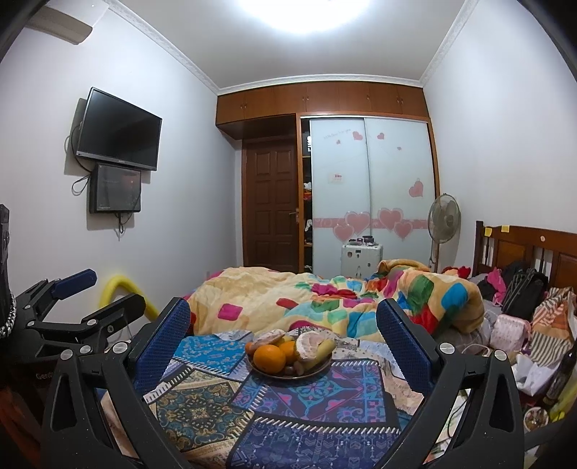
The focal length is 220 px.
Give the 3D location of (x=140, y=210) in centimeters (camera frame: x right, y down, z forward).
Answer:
(-97.1, -19.4, 130.0)

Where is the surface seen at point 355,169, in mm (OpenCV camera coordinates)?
(762, -729, 2155)

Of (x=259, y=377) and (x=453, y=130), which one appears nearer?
(x=259, y=377)

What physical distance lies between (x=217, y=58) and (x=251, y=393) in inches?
101.36

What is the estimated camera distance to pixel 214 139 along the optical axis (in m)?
2.42

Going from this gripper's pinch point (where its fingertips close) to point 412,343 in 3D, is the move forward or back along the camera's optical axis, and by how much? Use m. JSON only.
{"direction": "back", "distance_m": 0.054}

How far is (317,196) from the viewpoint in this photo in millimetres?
2288

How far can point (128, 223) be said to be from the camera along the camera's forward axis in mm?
1275

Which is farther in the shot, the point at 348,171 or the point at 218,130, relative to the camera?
the point at 218,130

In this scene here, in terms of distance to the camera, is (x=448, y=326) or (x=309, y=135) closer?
(x=448, y=326)

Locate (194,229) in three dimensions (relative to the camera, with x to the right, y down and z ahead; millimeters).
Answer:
(-875, -93, 2128)

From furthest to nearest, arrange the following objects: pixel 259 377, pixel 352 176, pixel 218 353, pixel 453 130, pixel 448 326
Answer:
1. pixel 352 176
2. pixel 453 130
3. pixel 448 326
4. pixel 218 353
5. pixel 259 377

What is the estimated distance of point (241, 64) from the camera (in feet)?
5.98

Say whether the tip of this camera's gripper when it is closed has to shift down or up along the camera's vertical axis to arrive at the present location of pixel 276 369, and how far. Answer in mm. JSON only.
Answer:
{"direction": "down", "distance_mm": 223}

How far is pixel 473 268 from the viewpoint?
4.111 feet

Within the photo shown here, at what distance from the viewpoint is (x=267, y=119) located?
2325 millimetres

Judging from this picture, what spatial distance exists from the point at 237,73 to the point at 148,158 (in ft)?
5.04

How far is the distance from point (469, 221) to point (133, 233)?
8.599 feet

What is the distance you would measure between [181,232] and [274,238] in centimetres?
137.3

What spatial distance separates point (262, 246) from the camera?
306.1 centimetres

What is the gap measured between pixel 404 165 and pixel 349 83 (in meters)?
1.13

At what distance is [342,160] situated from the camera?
2183 millimetres

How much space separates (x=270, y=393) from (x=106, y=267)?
1300 mm

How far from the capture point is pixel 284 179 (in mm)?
2913

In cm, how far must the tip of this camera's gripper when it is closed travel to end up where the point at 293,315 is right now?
64.4

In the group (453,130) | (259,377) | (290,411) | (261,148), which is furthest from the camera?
(261,148)

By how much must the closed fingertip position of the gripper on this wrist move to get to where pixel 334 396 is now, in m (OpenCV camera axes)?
(0.096, 0.256, 0.202)
